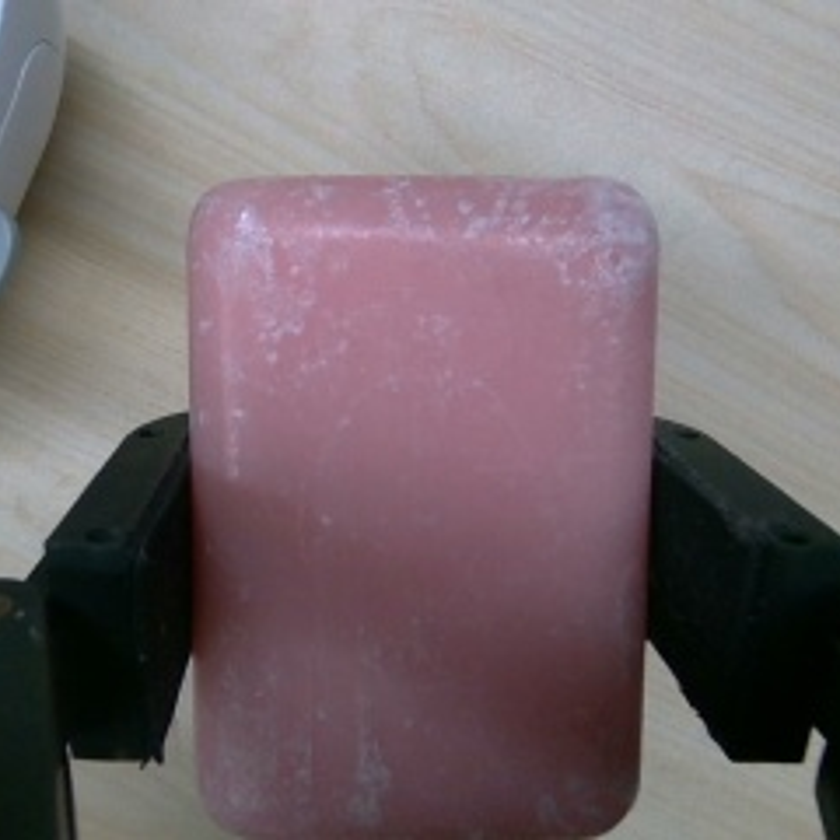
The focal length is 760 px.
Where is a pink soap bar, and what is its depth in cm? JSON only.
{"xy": [425, 306], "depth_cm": 7.9}
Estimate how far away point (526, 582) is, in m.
0.081
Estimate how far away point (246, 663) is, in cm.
8.4
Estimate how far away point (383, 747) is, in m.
0.083
